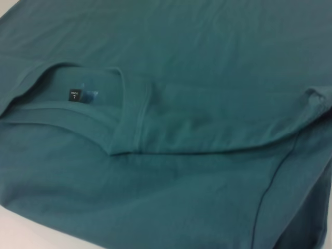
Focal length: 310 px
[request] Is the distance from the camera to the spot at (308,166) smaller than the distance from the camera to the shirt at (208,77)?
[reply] yes
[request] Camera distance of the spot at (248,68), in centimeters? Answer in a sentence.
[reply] The distance between the lens and the spot at (248,68) is 32.1 centimeters.
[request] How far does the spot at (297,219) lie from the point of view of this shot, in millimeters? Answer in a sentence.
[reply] The spot at (297,219) has a depth from the camera of 213 millimeters.
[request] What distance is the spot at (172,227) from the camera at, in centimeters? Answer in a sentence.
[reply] The spot at (172,227) lies at roughly 23.0 centimeters from the camera.
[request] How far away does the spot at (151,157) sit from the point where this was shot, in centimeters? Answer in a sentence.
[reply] In camera coordinates, the spot at (151,157) has a depth of 27.8 centimeters.
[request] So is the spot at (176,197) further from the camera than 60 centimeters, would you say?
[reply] no
